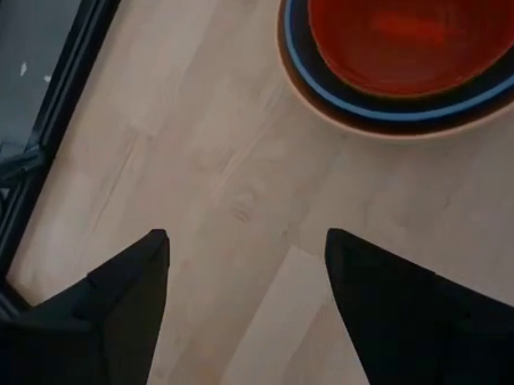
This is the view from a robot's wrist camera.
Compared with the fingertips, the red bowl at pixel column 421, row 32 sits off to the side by 12.9 cm right.
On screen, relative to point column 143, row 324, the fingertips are higher.
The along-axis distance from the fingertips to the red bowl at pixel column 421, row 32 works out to 17.7 cm.
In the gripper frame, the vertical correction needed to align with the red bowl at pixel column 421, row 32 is 6.7 cm up.
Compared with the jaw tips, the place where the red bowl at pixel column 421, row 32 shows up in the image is higher.
